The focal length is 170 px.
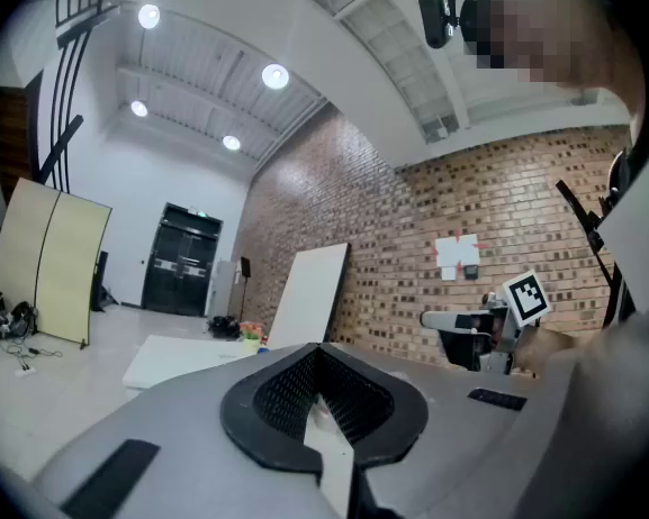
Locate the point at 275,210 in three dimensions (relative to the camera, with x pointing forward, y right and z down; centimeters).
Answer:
(343.0, -104.3, -104.5)

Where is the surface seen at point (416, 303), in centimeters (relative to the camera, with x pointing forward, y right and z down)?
(118.0, 69.6, 33.3)

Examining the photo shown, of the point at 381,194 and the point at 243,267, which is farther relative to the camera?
the point at 243,267

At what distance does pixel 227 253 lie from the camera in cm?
525.0

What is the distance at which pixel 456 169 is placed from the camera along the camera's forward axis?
1131 mm

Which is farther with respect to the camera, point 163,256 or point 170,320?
point 163,256

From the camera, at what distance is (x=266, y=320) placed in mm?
2640

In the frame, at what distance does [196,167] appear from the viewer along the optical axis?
4.449 m

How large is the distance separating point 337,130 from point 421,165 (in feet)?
6.125

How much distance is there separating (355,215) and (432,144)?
1.054 meters

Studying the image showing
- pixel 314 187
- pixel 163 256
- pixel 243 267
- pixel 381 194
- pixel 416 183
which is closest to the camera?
pixel 416 183

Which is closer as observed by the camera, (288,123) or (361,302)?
(361,302)

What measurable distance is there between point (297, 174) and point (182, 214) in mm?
4115

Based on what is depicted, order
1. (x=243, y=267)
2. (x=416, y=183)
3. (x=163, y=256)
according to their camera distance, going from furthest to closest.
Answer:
(x=163, y=256)
(x=243, y=267)
(x=416, y=183)

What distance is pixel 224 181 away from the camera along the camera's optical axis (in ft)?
17.051

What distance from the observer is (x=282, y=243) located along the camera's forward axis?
2834 mm

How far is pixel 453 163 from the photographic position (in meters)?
1.145

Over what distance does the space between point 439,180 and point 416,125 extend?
19.74 inches

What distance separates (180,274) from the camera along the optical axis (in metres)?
4.175

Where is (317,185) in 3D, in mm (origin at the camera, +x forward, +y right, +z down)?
(2503, -97, -1143)

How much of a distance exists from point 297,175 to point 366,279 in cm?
255.3

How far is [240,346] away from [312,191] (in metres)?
2.334

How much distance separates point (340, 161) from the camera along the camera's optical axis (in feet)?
7.381
